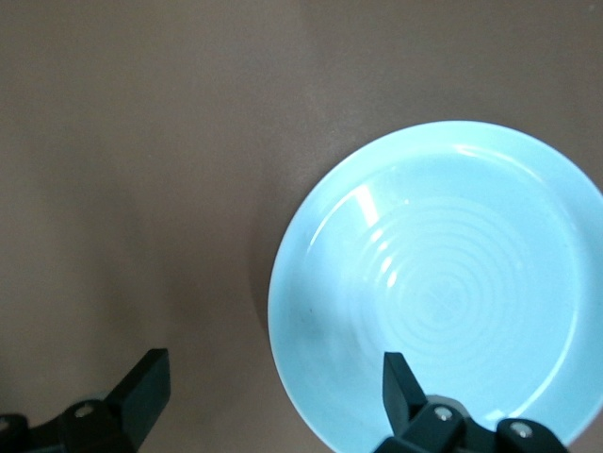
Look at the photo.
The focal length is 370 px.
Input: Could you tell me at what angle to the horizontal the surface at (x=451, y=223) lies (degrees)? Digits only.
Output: 1
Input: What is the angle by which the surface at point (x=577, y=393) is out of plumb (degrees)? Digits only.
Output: 59
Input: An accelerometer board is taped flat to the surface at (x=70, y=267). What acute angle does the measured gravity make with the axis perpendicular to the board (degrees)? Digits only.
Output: 0
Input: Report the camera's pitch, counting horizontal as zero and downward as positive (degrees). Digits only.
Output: 87
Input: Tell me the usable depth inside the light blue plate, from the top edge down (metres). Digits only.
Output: 0.012
